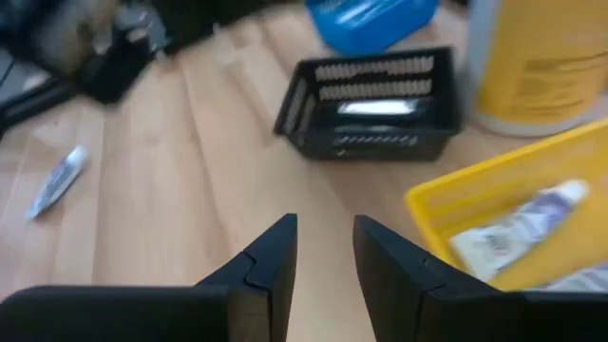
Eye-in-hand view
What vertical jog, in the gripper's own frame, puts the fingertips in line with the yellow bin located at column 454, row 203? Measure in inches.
1.6 in down
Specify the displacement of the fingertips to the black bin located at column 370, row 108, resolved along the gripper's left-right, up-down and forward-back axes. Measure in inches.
2.4 in right, then 0.2 in up, then 9.1 in forward
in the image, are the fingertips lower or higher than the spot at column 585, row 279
higher
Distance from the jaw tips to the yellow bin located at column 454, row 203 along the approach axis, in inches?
3.9 in
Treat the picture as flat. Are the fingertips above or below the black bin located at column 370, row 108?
below
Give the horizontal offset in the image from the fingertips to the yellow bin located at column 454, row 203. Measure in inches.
3.8 in right
